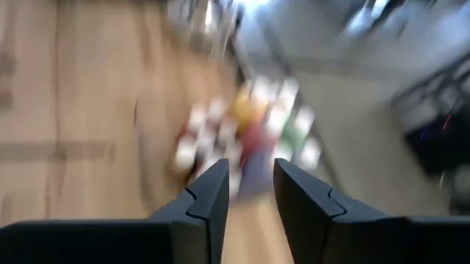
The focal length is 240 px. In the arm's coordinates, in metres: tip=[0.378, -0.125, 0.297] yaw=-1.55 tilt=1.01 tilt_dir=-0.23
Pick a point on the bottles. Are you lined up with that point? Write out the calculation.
Bottles: at (250, 132)
Going straight down, the gripper lands at: (164, 253)
Error right in the image: about 0.077 m
Error up in the image: about 0.141 m
Image right, in the arm's axes = (cos(yaw), sin(yaw)) = (cos(-1.55), sin(-1.55)) = (0.021, -1.000)
Image up, in the arm's axes = (-sin(yaw), cos(yaw)) = (1.000, 0.021)
Move = error right * image right + error up * image up = 0.077 * (0.021, -1.000) + 0.141 * (1.000, 0.021) = (0.143, -0.074) m
New position = tip + move = (0.378, -0.125) + (0.143, -0.074) = (0.521, -0.199) m
Length of the move = sqrt(0.143^2 + (-0.074)^2) = 0.161 m
Lined up (within 0.02 m)? 0.161 >= 0.02, so no
